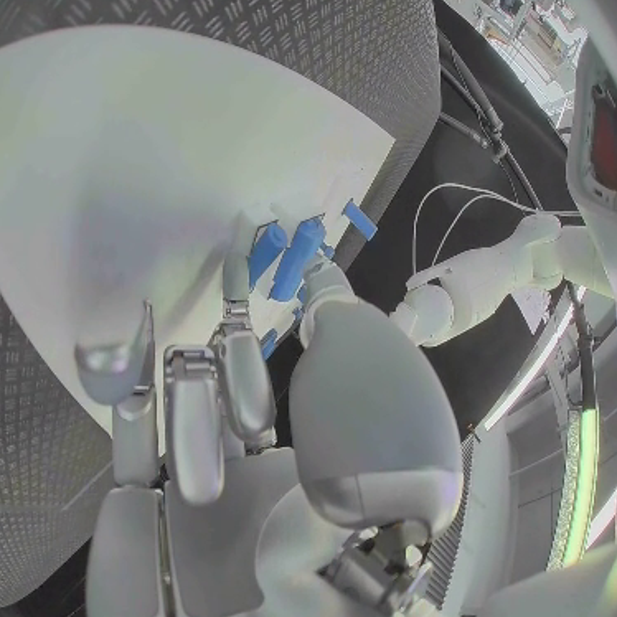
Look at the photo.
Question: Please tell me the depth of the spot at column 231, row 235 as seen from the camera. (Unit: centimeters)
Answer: 12.6 cm

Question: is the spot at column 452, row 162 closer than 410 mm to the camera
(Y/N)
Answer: N

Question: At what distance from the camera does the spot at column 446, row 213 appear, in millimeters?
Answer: 679 mm

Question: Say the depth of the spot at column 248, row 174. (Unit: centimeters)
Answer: 10.8 cm

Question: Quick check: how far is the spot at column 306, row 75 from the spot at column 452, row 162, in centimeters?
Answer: 74.7 cm

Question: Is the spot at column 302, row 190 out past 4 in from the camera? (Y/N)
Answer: Y

